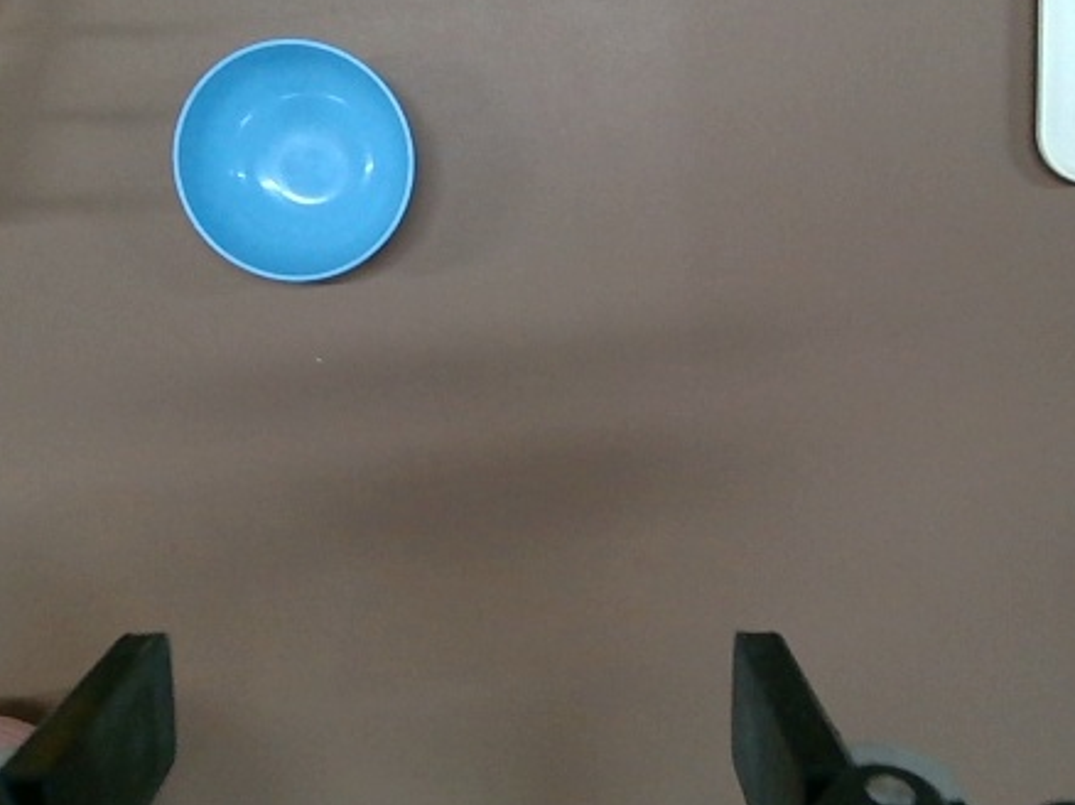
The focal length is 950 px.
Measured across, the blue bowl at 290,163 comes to 13.9 cm.
